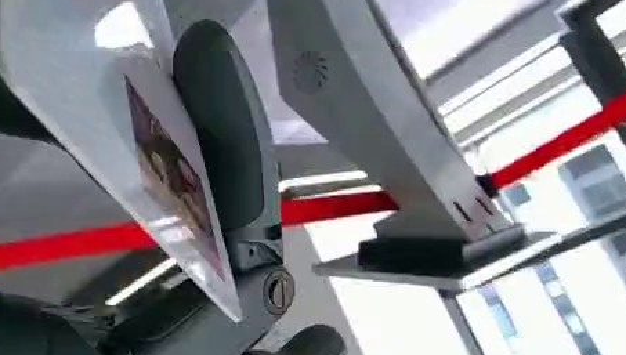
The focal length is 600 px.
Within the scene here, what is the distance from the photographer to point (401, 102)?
51.47 inches

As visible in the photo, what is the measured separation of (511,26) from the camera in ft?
10.511

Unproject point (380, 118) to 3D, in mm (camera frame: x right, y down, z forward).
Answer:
(129, -117, 1207)

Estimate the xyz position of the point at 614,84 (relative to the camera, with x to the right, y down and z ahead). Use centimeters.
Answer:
(148.1, -45.9, 317.3)

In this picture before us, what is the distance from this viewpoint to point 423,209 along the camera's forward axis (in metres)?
1.176

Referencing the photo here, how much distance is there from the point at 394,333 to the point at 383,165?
2283 mm

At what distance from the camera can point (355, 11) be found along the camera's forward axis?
4.493 feet

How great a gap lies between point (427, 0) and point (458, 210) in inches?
59.20

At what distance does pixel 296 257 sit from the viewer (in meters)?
3.224

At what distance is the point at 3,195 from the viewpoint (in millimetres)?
2329

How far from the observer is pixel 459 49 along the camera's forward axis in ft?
10.309

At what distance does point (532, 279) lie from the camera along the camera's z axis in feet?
12.310

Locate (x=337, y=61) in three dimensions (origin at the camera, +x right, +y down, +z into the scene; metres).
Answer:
(0.047, -0.239, 1.253)

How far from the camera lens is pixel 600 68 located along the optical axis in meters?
3.192
